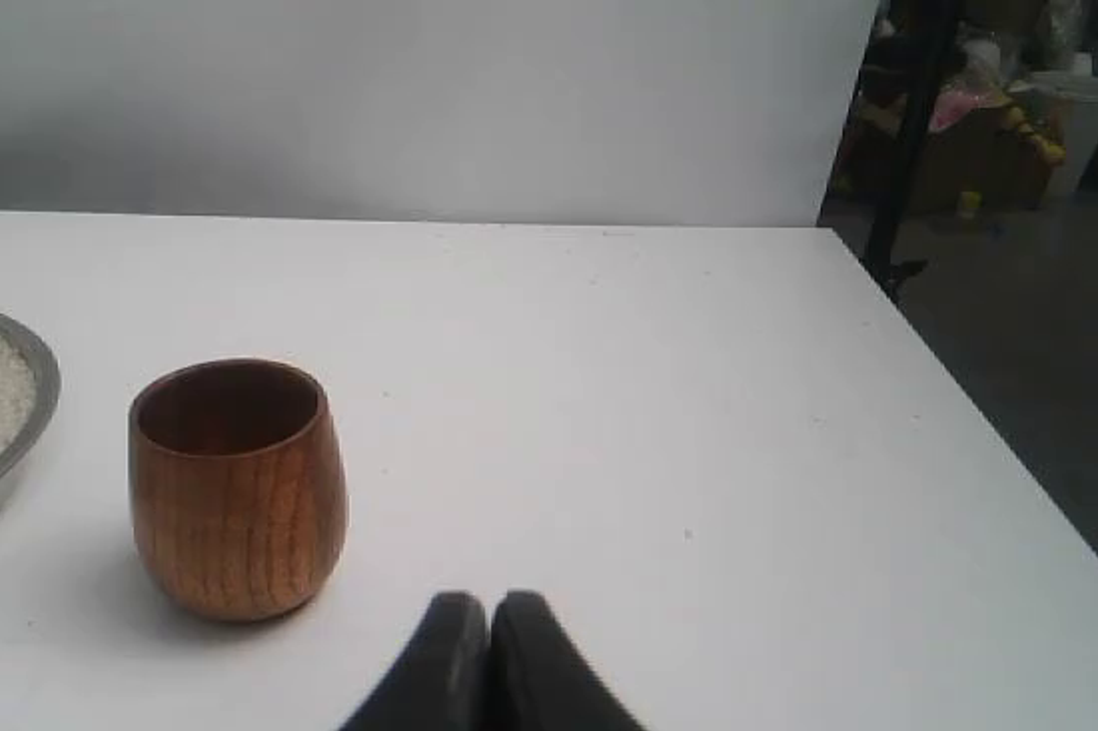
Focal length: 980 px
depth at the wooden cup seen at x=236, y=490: 316 millimeters.
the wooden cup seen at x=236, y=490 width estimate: 71 millimeters.
